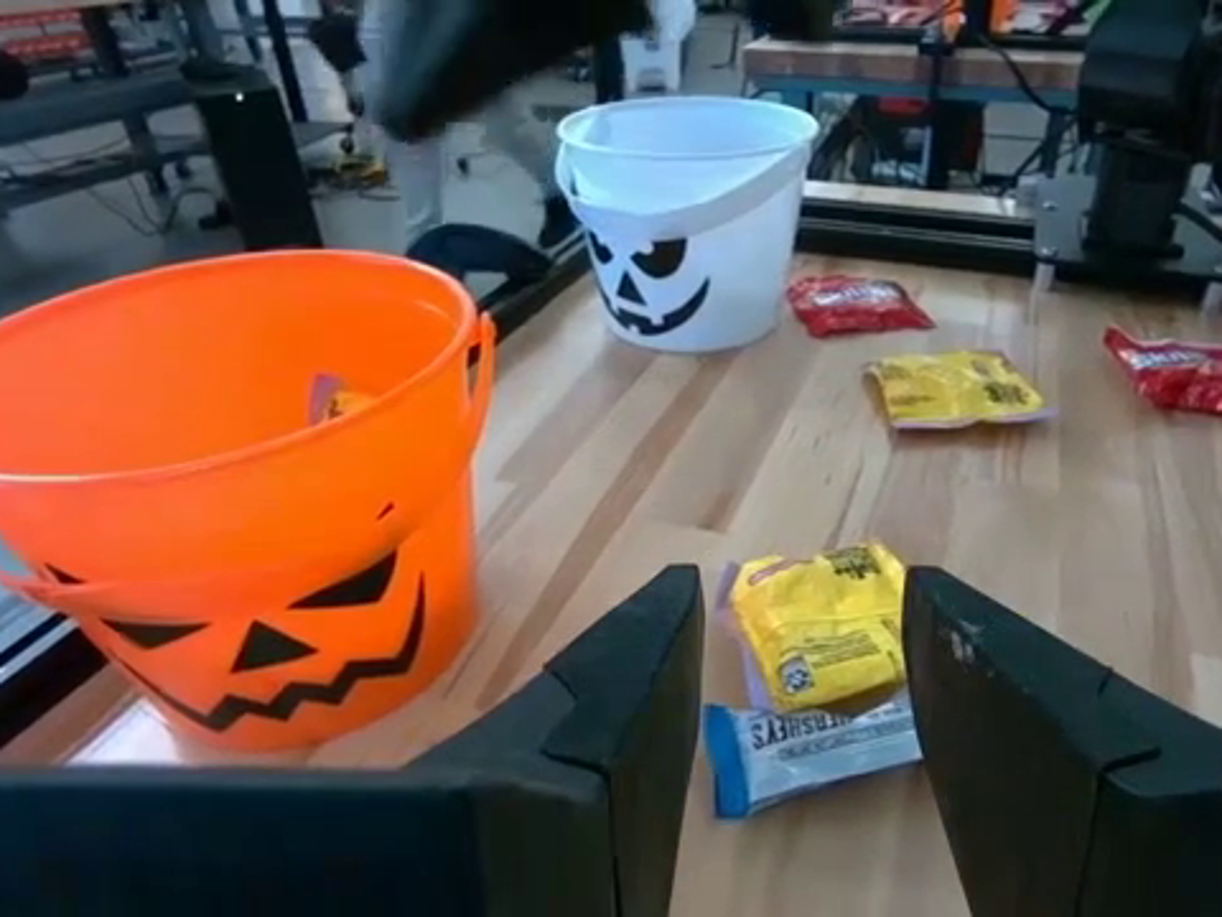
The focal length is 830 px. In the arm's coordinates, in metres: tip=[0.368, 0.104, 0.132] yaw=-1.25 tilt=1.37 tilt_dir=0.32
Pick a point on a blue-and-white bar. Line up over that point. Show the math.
Blue-and-white bar: pixel (805, 747)
Where the gripper would land: below the picture
Gap right in the picture ≈ 0.008 m
Gap up in the picture ≈ 0.077 m
Picture right, in the arm's axes = (cos(yaw), sin(yaw)) = (cos(-1.25), sin(-1.25)) = (0.315, -0.949)
Picture up, in the arm's axes = (-sin(yaw), cos(yaw)) = (0.949, 0.315)
Move = gap right · picture right + gap up · picture up = 0.008 · (0.315, -0.949) + 0.077 · (0.949, 0.315) = (0.076, 0.017) m
Goal = tip + move = (0.368, 0.104) + (0.076, 0.017) = (0.444, 0.121) m
Distance to move = √(0.076² + 0.017²) = 0.078 m
Lined up already (within 0.02 m)? 0.078 ≥ 0.02, so no
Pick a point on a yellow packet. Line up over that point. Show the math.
Yellow packet: pixel (823, 625)
Where the gripper would land: below the picture
Gap right in the picture ≈ 0.017 m
Gap up in the picture ≈ 0.121 m
Picture right, in the arm's axes = (cos(yaw), sin(yaw)) = (cos(-1.25), sin(-1.25)) = (0.315, -0.949)
Picture up, in the arm's axes = (-sin(yaw), cos(yaw)) = (0.949, 0.315)
Move = gap right · picture right + gap up · picture up = 0.017 · (0.315, -0.949) + 0.121 · (0.949, 0.315) = (0.120, 0.022) m
Goal = tip + move = (0.368, 0.104) + (0.120, 0.022) = (0.488, 0.126) m
Distance to move = √(0.120² + 0.022²) = 0.122 m
Lined up already (within 0.02 m)? 0.122 ≥ 0.02, so no
